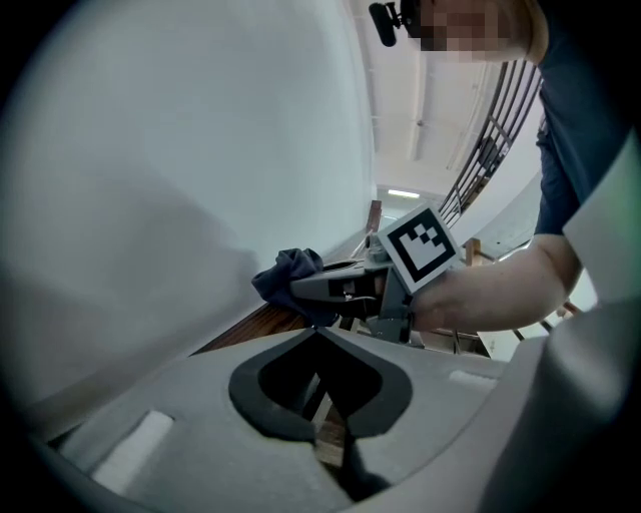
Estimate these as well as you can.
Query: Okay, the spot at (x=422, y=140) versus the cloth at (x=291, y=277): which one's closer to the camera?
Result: The cloth at (x=291, y=277).
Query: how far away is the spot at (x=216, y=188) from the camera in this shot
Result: 0.144 m, roughly.
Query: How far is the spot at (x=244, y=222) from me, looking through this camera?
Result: Its depth is about 0.196 m.
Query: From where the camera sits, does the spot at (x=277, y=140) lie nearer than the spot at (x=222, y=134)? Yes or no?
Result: no
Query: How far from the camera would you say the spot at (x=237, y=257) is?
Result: Roughly 0.199 m from the viewpoint.
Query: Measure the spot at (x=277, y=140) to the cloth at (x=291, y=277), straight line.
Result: Around 0.217 m.
